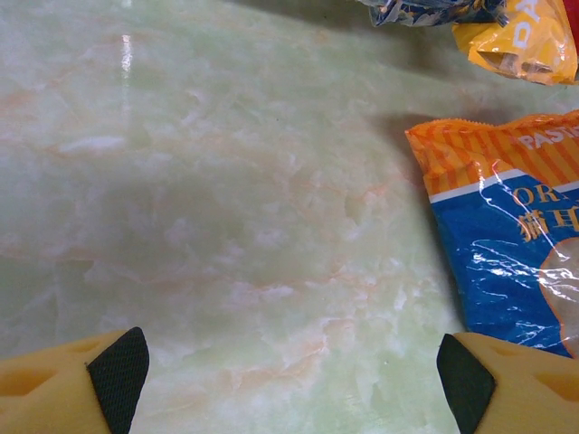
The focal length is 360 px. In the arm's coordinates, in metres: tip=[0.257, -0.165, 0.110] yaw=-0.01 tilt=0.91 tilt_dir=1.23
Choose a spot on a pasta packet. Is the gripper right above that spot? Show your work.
Pasta packet: pixel (501, 183)
Where the gripper would land: (218, 332)
Error right in the picture ≈ 0.149 m
Error up in the picture ≈ 0.086 m
Picture right, in the arm's axes = (cos(yaw), sin(yaw)) = (cos(-0.01), sin(-0.01)) = (1.000, -0.010)
Picture up, in the arm's axes = (-sin(yaw), cos(yaw)) = (0.010, 1.000)
Move = error right * picture right + error up * picture up = 0.149 * (1.000, -0.010) + 0.086 * (0.010, 1.000) = (0.150, 0.085) m
New position = tip + move = (0.257, -0.165) + (0.150, 0.085) = (0.407, -0.080) m
Distance to move = sqrt(0.150^2 + 0.085^2) = 0.172 m
Lined up (within 0.02 m)? 0.172 >= 0.02, so no
